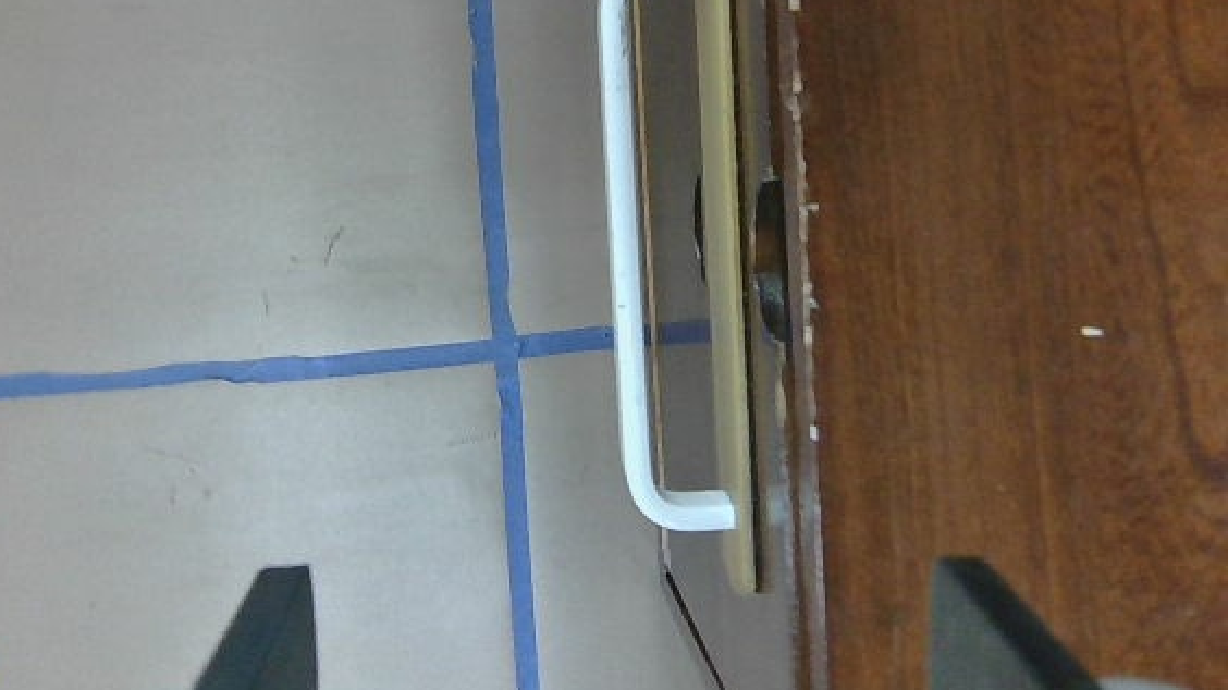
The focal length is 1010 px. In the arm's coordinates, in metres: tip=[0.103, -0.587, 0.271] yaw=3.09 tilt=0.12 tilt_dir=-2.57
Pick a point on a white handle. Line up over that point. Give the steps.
White handle: at (619, 240)
Where the gripper would land: (508, 327)
Offset right in the picture ≈ 0.026 m
Offset up in the picture ≈ 0.045 m
Picture right, in the arm's axes = (cos(yaw), sin(yaw)) = (cos(3.09), sin(3.09)) = (-0.999, 0.052)
Picture up, in the arm's axes = (-sin(yaw), cos(yaw)) = (-0.052, -0.999)
Move = offset right · picture right + offset up · picture up = 0.026 · (-0.999, 0.052) + 0.045 · (-0.052, -0.999) = (-0.028, -0.044) m
New position = tip + move = (0.103, -0.587) + (-0.028, -0.044) = (0.075, -0.631) m
Distance to move = √((-0.028)² + (-0.044)²) = 0.052 m
Lined up before the move (within 0.02 m)? 0.052 ≥ 0.02, so no
